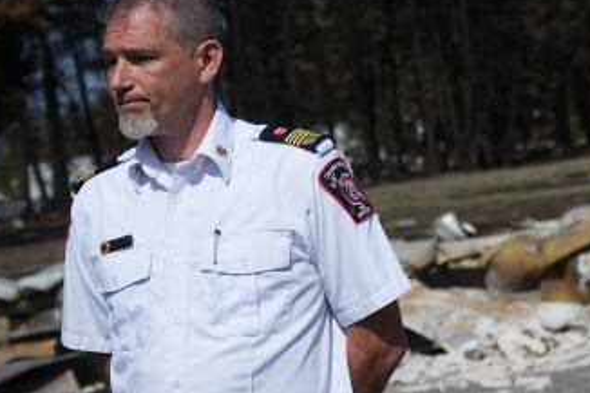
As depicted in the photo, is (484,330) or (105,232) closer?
(105,232)

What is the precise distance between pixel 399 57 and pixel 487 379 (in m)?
47.8

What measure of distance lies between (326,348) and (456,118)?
134ft

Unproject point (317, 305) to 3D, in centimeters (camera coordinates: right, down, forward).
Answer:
(5, 25, 252)

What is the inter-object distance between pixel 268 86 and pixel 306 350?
43.8 metres

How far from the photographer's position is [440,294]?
9.58 metres

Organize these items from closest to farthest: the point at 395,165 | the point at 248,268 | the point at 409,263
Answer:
the point at 248,268, the point at 409,263, the point at 395,165

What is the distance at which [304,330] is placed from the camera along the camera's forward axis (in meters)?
2.48

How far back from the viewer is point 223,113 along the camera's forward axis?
106 inches

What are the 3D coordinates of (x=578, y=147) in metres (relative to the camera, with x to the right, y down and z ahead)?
(13.98, -2.40, 51.72)

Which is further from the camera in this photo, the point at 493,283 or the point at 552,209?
the point at 552,209

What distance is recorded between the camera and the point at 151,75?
2567 millimetres

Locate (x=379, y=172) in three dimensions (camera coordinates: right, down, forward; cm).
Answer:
(367, -103, 4611)

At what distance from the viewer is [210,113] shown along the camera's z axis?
2646mm

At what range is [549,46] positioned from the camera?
4438cm

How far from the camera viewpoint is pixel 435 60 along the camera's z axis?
44244 millimetres

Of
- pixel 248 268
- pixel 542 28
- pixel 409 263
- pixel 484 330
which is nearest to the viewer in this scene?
pixel 248 268

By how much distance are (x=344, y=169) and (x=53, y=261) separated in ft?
61.0

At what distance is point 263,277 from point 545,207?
1614 centimetres

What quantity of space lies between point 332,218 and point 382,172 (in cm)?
4702

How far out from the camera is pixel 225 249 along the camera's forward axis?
2462 mm

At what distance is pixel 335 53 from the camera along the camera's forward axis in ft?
189

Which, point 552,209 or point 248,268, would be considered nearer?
point 248,268
